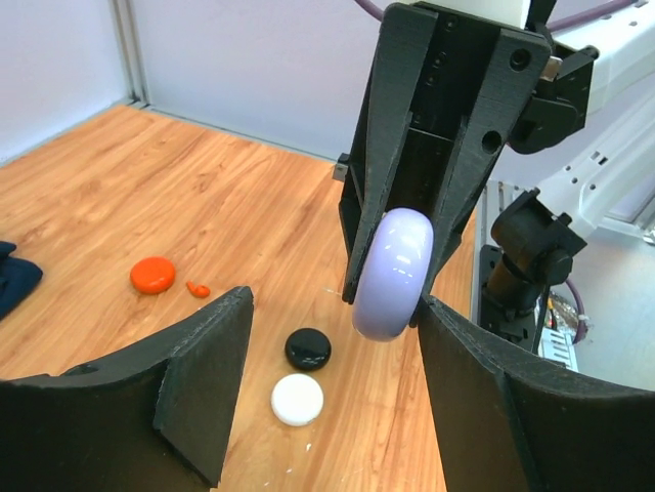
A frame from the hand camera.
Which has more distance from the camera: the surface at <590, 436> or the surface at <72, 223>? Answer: the surface at <72, 223>
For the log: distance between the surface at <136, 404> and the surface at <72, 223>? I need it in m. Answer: 0.560 metres
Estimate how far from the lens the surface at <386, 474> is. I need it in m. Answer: 0.352 metres
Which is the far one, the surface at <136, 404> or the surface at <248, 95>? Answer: the surface at <248, 95>
